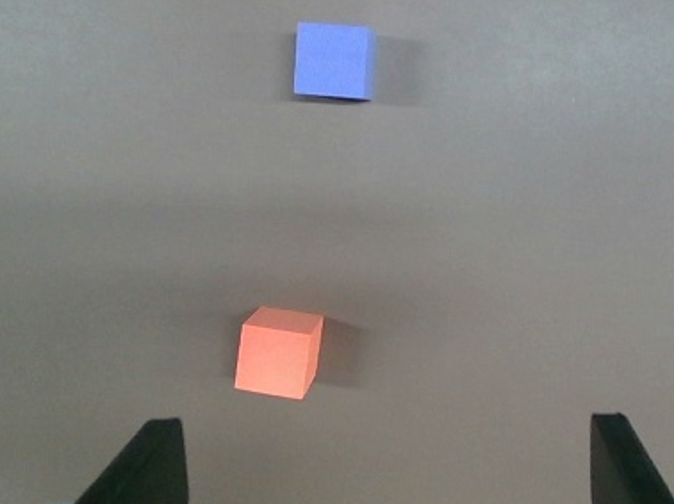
is the blue block at column 332, row 54 over 3 centimetres wide
Write 1 for yes and 0 for no. 1
Grasp planning: width of the orange block at column 280, row 339? In cm, please. A rough figure will do. 7 centimetres
What's the z-distance of the blue block at column 332, row 54 from the camera? In cm, please. A rough figure will do. 58 centimetres
